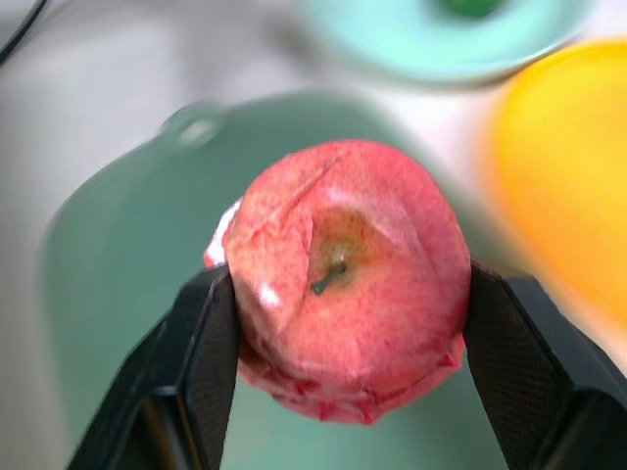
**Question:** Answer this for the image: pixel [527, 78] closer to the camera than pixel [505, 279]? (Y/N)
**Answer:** N

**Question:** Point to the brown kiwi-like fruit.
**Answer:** I can't find the brown kiwi-like fruit in this picture.

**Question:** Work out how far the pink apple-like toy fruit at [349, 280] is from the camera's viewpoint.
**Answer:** 8.6 cm

